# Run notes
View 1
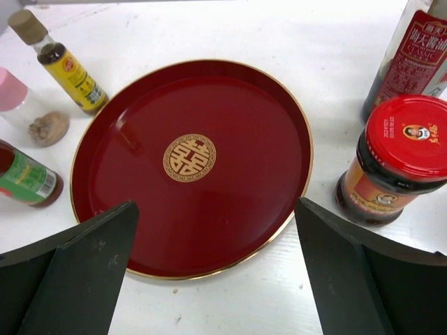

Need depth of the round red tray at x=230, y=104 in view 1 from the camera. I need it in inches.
15.1

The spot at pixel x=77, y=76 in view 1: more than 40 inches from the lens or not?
No.

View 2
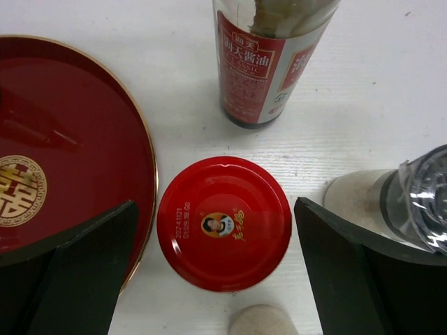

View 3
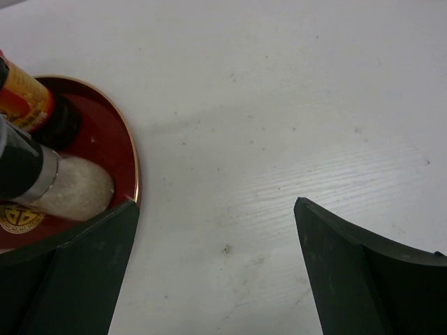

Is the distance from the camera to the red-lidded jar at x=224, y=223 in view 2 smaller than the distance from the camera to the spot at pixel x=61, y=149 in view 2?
Yes.

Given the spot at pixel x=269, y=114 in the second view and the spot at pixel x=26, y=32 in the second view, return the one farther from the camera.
spot at pixel x=26, y=32 in the second view

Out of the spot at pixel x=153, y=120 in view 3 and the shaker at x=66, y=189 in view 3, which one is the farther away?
spot at pixel x=153, y=120 in view 3

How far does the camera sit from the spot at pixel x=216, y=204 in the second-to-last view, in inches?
5.3

